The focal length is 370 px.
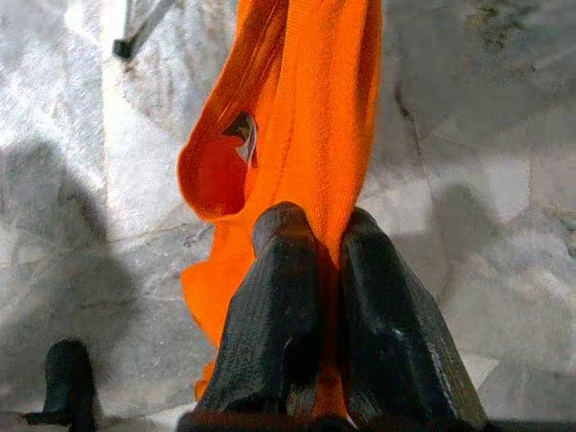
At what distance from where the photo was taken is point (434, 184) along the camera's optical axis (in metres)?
0.707

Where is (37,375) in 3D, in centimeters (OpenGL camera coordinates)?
(-43.2, -27.6, -62.1)

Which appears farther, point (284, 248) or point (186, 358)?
point (186, 358)

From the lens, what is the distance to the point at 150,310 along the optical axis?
64.4 centimetres

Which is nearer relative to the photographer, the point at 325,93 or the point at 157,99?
the point at 325,93

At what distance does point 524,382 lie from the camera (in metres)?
0.648

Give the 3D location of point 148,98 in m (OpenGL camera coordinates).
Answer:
(-0.271, 0.222, -0.693)

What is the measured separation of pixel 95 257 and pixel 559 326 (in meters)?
0.855

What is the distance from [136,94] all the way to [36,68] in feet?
0.642

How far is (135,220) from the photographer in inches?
26.08

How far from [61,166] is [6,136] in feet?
0.385

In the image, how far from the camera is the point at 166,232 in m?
0.663

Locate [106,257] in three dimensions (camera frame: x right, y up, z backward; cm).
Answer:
(-32.9, -7.8, -65.1)

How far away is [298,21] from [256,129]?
6.4 centimetres

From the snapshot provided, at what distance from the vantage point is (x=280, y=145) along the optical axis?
11.2cm

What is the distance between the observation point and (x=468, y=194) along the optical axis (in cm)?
70.8

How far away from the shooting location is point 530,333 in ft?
2.187

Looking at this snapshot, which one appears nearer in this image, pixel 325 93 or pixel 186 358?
pixel 325 93

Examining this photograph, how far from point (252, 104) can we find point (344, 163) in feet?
0.271

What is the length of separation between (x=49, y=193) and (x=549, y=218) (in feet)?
3.100

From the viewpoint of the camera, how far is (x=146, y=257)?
2.149 feet
